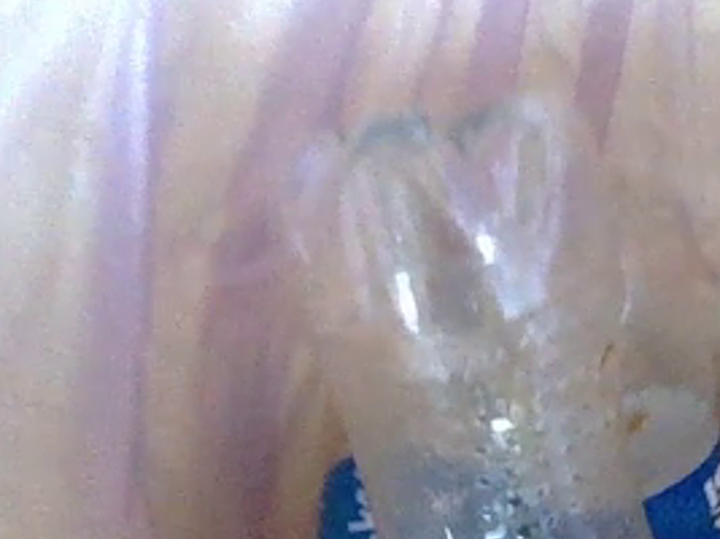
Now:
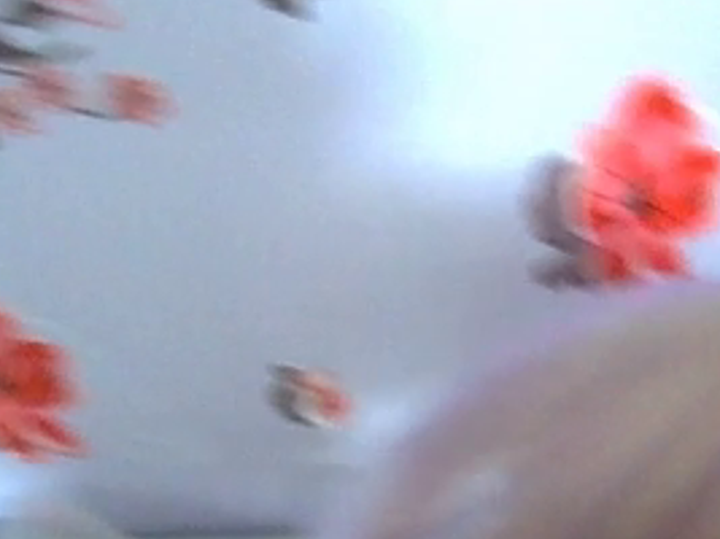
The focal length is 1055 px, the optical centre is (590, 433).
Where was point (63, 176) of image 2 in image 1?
out of view
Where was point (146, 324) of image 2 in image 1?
out of view
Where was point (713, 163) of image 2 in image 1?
out of view
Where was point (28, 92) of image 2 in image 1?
out of view
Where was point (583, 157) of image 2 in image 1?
out of view
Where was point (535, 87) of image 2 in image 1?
out of view
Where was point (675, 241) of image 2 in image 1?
out of view
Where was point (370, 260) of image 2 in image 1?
out of view
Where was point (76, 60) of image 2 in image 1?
out of view
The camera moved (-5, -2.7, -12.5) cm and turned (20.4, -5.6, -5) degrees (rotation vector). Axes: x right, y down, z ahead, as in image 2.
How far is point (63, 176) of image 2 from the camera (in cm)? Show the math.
In image 1: out of view, so can't triangulate
Estimated depth ~ 44.2 cm
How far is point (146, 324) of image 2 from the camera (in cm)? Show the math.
In image 1: out of view, so can't triangulate
Estimated depth ~ 50.5 cm
